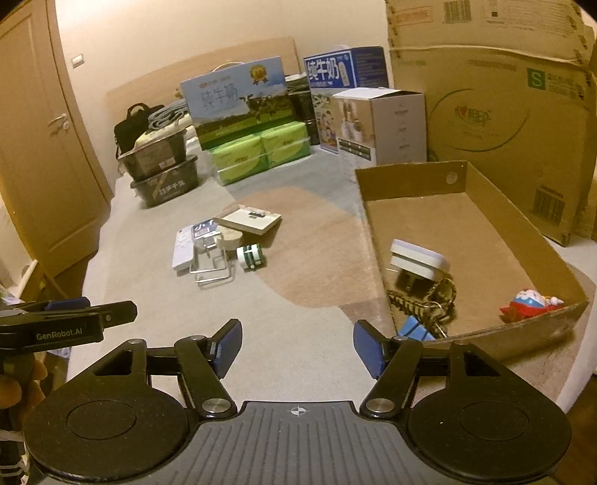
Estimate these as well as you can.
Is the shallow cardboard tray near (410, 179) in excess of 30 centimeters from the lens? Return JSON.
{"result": true}
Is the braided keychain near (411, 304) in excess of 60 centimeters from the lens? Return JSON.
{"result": false}
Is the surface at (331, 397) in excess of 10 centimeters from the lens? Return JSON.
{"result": true}
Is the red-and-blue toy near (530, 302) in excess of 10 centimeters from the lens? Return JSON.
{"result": true}
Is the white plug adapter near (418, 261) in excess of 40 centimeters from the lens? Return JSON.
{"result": false}
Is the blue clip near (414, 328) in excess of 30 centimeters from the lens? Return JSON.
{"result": false}
